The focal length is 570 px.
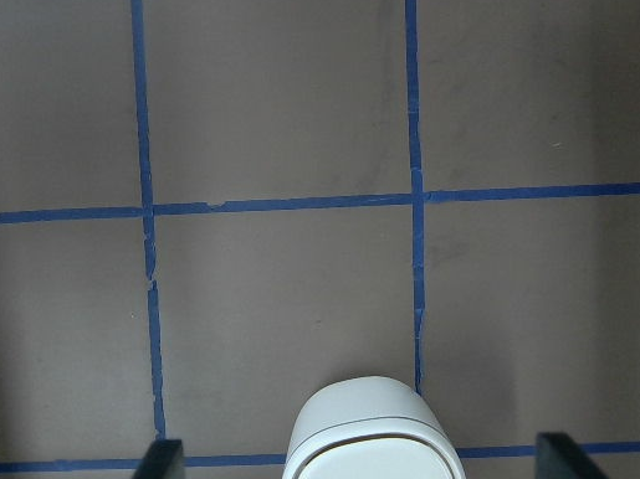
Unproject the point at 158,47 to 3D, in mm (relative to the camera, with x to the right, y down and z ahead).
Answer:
(-142, -169, 504)

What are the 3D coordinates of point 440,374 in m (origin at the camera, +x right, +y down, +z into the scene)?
(0.111, 0.125, 0.531)

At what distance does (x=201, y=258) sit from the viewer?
1.716 feet

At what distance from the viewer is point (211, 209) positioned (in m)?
0.52

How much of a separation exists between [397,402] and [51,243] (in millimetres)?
337

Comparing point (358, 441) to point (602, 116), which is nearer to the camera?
point (358, 441)

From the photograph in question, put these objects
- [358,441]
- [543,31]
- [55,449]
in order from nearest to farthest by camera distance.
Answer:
[358,441] < [543,31] < [55,449]

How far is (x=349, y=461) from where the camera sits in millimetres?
399

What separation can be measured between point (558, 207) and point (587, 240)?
0.04 meters

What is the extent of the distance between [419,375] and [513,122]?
244mm

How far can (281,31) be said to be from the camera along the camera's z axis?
0.50 metres

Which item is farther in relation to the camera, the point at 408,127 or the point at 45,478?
the point at 45,478

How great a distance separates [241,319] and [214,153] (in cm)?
15.3

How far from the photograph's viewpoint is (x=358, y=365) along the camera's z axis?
53.1 centimetres

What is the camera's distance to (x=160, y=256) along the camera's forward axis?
52.3 centimetres

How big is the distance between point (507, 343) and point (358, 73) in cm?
27.9

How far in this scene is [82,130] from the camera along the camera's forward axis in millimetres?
511

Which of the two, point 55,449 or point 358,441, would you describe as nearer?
point 358,441

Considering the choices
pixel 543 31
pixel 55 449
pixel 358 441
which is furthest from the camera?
pixel 55 449

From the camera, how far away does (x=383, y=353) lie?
1.739 feet

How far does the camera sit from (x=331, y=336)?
1.736 ft

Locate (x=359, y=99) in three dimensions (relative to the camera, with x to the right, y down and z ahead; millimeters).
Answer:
(35, -124, 508)

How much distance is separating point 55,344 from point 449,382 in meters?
0.37
